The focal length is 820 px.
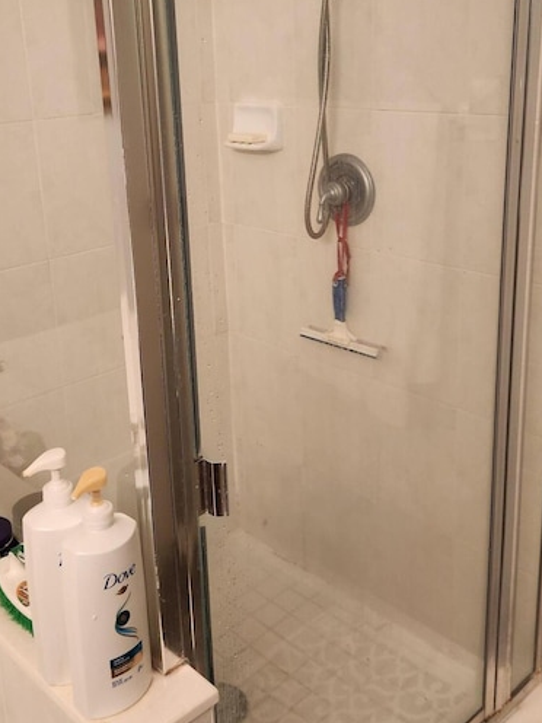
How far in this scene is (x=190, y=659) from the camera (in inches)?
40.4

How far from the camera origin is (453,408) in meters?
1.56

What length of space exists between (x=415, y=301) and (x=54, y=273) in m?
0.71

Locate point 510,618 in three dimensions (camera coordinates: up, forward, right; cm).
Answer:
(-49, 165, 46)

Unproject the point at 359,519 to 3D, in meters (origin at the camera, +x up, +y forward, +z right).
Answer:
(-0.32, 1.74, 0.18)

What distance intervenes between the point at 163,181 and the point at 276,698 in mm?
862

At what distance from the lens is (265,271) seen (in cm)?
146

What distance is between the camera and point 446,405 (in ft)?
5.13

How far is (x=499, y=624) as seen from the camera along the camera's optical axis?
1.64 metres

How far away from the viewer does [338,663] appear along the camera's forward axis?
61.4 inches

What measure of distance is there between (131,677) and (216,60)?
28.2 inches

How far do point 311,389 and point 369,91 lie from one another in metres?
0.60

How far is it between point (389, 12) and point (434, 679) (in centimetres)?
123

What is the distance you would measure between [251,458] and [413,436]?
397mm

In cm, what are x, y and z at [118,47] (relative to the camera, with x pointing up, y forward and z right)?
(30, 75, -14)

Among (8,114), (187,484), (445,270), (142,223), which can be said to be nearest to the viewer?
(142,223)

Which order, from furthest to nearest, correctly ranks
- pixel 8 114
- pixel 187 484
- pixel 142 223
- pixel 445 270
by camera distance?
pixel 445 270
pixel 8 114
pixel 187 484
pixel 142 223

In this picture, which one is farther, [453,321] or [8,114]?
[453,321]

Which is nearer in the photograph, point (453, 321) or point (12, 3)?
point (12, 3)

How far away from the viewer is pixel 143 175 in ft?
2.64

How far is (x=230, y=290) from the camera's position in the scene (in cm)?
113

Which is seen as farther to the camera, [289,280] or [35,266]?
[289,280]

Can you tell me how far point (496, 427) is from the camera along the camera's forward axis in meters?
1.52
